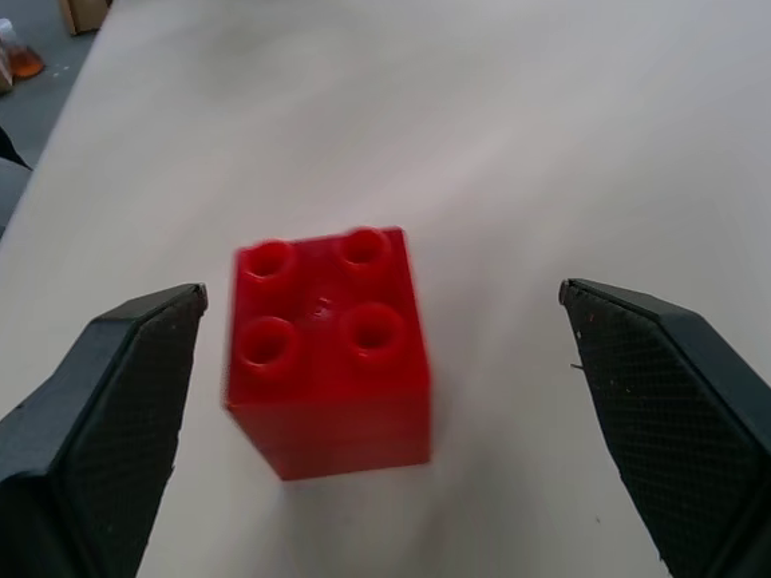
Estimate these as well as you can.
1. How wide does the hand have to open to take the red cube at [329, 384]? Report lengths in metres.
about 0.035 metres
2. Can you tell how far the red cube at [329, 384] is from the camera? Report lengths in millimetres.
about 89 millimetres
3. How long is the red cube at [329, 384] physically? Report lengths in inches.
about 2.0 inches
